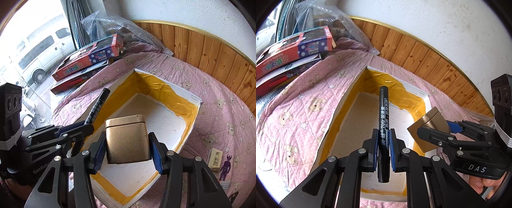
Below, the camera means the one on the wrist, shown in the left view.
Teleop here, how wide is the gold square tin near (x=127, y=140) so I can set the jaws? 4.4 centimeters.
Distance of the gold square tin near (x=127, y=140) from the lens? 9.7 centimeters.
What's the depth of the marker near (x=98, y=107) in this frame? 15.7 centimeters.
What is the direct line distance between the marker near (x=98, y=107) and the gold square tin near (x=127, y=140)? 8.5 centimeters.
